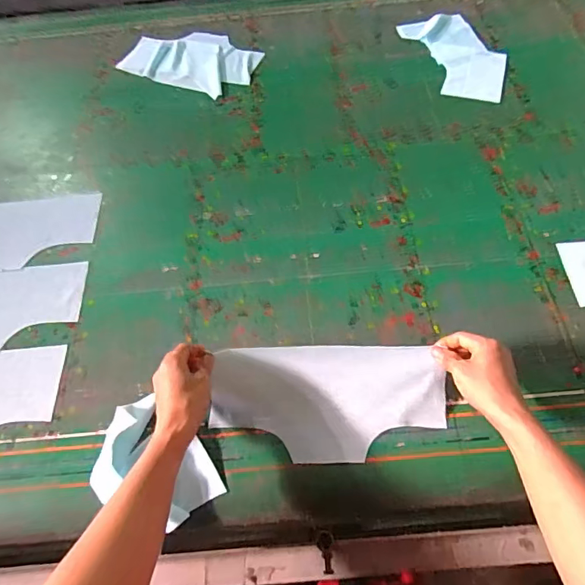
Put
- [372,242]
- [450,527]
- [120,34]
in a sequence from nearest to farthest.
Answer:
[450,527] < [372,242] < [120,34]

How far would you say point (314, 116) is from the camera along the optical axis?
900 millimetres

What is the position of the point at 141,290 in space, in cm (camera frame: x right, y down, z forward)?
(-23.6, -0.3, 72.6)

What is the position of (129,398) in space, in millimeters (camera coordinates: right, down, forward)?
(-221, 143, 628)

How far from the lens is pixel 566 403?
59.0cm

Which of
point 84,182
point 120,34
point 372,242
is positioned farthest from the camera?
point 120,34

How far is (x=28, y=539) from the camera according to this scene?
1.855 feet

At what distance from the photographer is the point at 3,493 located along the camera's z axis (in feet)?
1.90

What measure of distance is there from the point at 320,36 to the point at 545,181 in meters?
0.59

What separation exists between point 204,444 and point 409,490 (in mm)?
258

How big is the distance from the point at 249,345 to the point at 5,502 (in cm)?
35.7

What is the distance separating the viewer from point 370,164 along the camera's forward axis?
0.83 m

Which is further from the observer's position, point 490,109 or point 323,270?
point 490,109

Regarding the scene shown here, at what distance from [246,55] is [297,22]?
0.560ft

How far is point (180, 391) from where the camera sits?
20.57 inches

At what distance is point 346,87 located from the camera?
93.3 centimetres

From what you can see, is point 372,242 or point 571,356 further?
point 372,242

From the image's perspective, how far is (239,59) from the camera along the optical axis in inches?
40.21

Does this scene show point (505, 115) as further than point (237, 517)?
Yes

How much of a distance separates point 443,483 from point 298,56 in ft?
2.90

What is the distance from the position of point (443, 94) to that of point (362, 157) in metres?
0.24

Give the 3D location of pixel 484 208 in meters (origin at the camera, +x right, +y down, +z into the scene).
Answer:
(0.315, -0.138, 0.759)

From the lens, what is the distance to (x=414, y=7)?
1097 mm
